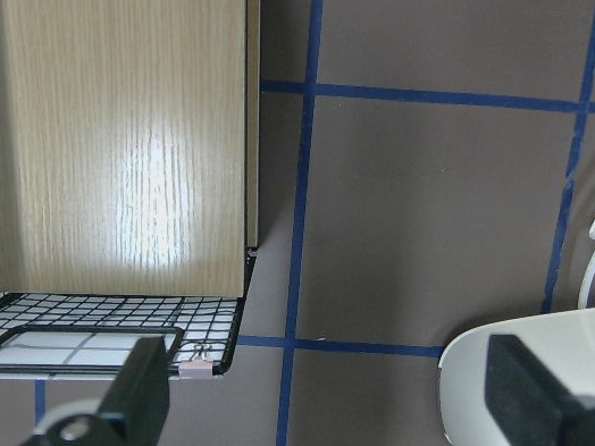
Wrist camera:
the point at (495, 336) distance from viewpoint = 143mm
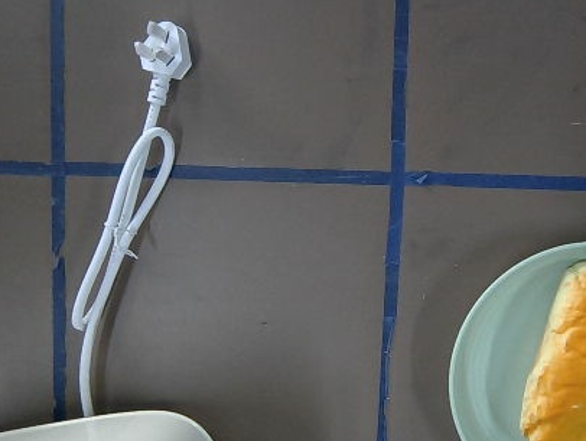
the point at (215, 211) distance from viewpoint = 494mm
